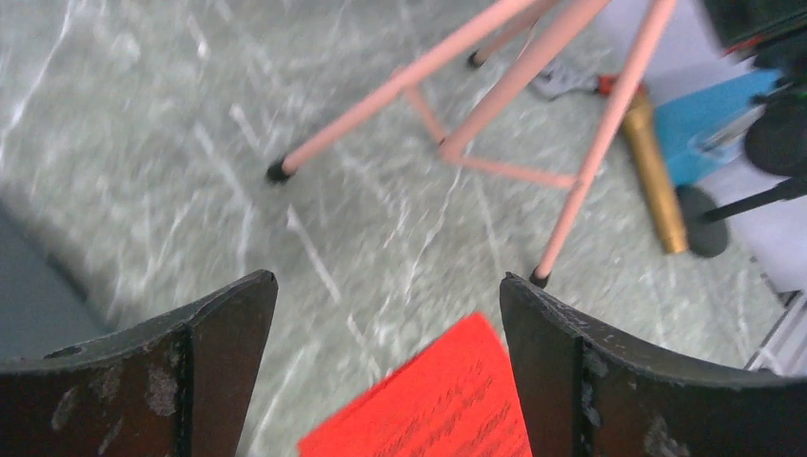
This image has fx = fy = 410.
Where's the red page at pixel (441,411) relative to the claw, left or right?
right

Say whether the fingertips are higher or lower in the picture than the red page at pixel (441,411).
higher

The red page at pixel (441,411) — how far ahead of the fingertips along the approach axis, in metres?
0.026 m

